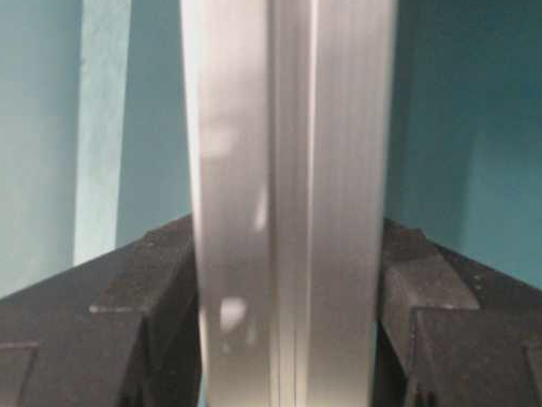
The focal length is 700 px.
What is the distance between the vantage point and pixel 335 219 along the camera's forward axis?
112 mm

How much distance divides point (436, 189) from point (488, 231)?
0.073 ft

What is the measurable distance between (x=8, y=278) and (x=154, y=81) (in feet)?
0.258

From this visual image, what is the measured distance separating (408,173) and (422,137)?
11mm

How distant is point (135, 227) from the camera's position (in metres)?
0.204

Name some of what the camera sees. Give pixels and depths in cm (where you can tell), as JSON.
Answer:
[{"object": "rail", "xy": [290, 179]}, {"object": "tape strip", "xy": [103, 104], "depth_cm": 18.7}]

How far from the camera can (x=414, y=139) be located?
7.67 inches

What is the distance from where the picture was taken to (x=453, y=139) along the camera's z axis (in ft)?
0.641

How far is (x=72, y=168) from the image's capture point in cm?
19.5

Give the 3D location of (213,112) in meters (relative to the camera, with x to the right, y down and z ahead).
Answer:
(-0.009, -0.014, 0.105)

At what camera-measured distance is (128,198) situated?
20.0 centimetres

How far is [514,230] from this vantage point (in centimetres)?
20.9

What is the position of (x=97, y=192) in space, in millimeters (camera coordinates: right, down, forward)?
(-50, -3, 198)

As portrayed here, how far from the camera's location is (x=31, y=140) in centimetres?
19.1

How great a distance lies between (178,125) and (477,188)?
8.7 cm
